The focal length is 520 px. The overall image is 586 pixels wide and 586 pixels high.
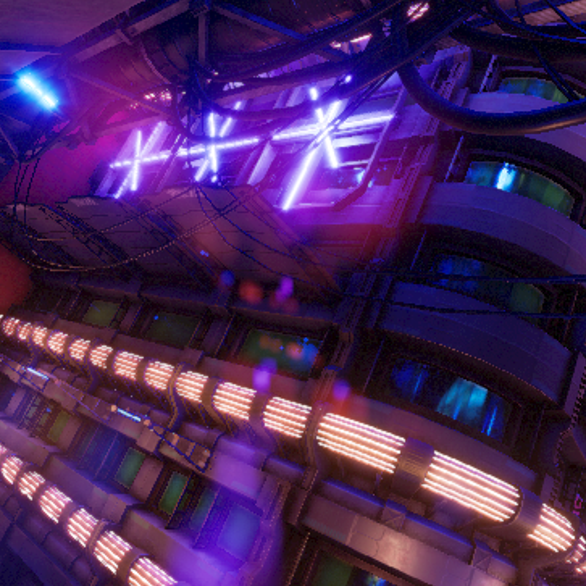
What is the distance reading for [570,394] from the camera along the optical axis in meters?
12.0

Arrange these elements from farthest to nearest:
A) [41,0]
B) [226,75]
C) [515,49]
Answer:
[226,75]
[515,49]
[41,0]

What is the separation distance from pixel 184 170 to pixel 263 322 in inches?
395

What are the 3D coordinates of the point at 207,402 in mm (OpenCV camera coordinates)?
(-2282, 2933, 13386)

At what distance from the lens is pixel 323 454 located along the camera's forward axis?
11.2 metres

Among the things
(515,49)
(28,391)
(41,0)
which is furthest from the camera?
(28,391)

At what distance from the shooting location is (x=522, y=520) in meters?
9.89

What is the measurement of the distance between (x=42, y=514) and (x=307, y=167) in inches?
558

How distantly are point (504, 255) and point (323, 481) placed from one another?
272 inches

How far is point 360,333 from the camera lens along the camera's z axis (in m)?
12.5

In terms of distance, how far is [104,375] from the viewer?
18.0 m

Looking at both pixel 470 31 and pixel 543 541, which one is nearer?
pixel 470 31

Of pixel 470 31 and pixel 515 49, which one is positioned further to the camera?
pixel 470 31

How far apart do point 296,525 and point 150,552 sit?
14.3 ft

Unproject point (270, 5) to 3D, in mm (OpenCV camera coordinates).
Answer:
(-381, -4503, 8478)

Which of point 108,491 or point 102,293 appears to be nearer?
point 108,491

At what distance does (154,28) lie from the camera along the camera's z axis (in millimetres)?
10269

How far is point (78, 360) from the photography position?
18.7 m

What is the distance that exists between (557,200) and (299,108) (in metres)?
9.80

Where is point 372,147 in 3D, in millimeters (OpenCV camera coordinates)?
(2368, -4358, 16157)

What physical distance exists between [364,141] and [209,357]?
26.6 ft

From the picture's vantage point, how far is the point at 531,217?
12.7 meters

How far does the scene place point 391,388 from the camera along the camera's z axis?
12211 millimetres
